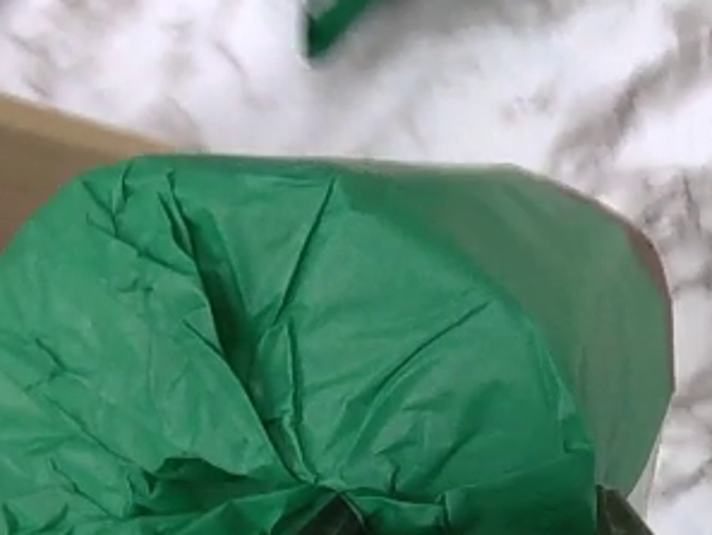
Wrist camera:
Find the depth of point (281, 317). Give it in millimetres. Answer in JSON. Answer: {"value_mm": 135}
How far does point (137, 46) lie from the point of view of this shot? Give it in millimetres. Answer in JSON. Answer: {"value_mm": 577}
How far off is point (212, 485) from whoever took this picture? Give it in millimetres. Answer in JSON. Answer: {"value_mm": 141}
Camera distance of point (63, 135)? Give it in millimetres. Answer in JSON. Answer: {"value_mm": 429}
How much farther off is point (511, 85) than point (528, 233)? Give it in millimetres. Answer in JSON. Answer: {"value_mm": 288}
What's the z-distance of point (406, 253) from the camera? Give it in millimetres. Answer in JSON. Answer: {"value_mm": 131}
